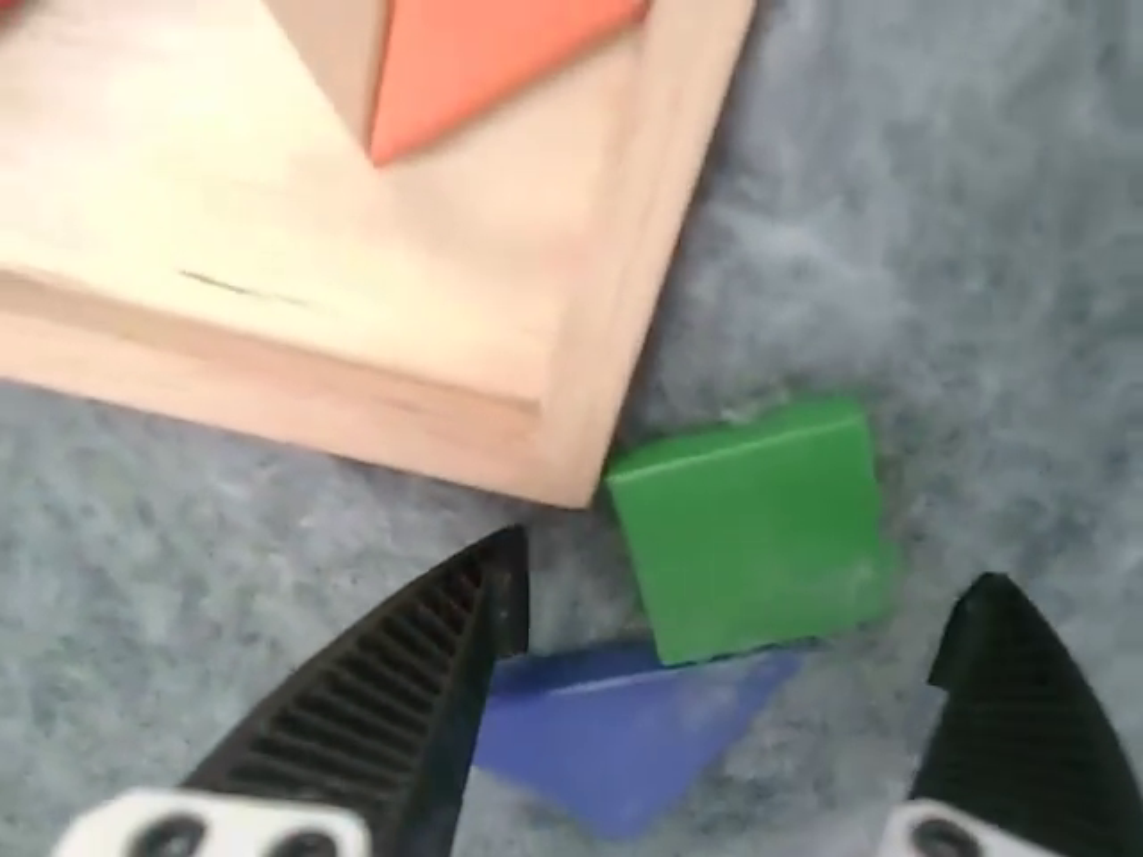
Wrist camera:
Compute the depth of the green square at (756, 545) in camera coordinates. Answer in centimeters. Roughly is fine.
Answer:
around 12 cm
Compute the depth of the wooden tray at (434, 313) in camera coordinates. Answer in centimeters. Roughly is fine.
Answer:
around 11 cm
Compute the depth of the blue triangle at (604, 732) in camera coordinates. Answer in centimeters. Roughly is fine.
Answer:
around 13 cm
If you stretched a string from the wooden tray at (434, 313) straight to the green square at (756, 545), how long would it be (centimeters)? Roughly is fine.
Answer:
around 6 cm
open gripper how much for the green square at (756, 545) (centimeters)? Roughly is fine.
Answer:
around 3 cm
